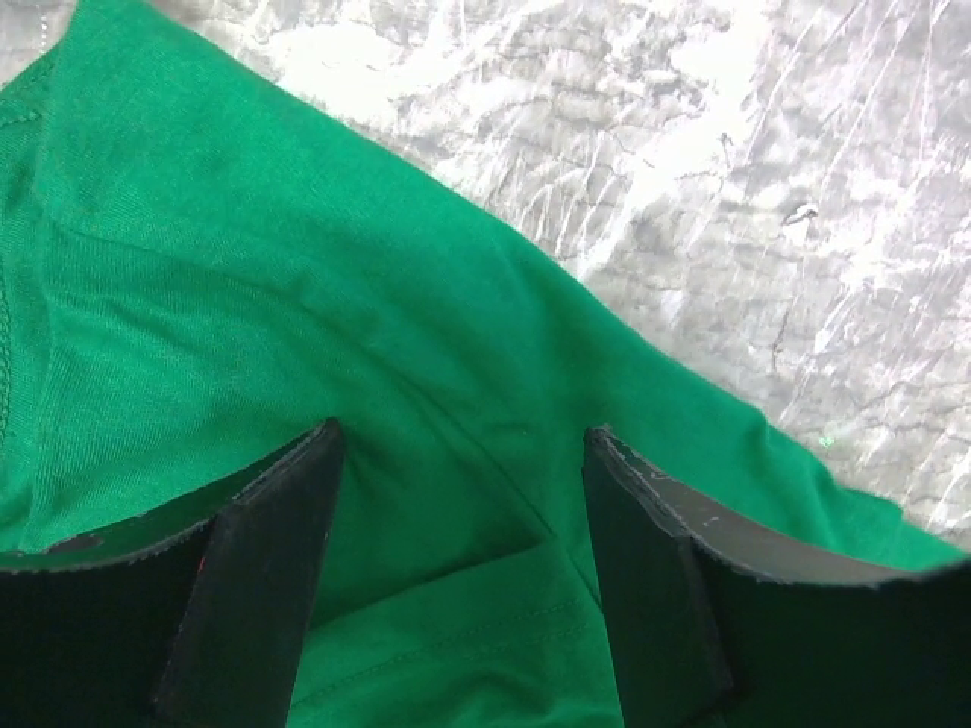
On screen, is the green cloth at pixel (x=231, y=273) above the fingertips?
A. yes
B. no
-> A
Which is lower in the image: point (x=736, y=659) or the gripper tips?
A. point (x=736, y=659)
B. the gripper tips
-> A
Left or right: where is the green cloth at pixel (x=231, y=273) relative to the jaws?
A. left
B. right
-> A
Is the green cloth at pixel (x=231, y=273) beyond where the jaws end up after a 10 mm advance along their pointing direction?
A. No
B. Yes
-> B
